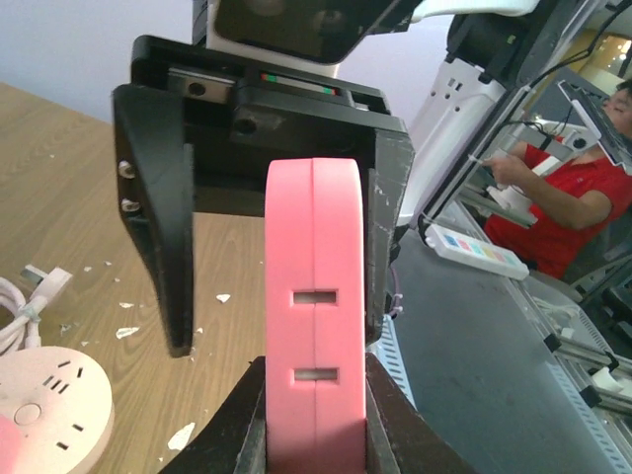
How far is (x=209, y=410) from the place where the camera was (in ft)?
1.156

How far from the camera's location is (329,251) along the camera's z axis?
0.062 metres

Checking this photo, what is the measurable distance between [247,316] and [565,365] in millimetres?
628

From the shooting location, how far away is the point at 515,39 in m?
0.371

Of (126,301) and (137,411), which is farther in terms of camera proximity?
(126,301)

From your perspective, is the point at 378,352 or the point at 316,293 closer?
the point at 316,293

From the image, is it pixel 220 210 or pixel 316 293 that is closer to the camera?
pixel 316 293

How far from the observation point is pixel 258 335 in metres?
0.448

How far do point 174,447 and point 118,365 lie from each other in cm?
9.0

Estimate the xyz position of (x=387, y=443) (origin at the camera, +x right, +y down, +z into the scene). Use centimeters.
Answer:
(1.1, 3.2, 6.0)

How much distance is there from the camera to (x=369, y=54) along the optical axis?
0.685 metres

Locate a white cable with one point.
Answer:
(20, 306)

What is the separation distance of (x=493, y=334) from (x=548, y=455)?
0.220 metres

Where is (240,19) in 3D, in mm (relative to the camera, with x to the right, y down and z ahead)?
(-23, -68, 118)

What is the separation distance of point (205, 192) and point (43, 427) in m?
0.213

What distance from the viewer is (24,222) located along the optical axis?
0.422 m

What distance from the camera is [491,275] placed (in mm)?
906

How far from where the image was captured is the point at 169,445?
12.34 inches
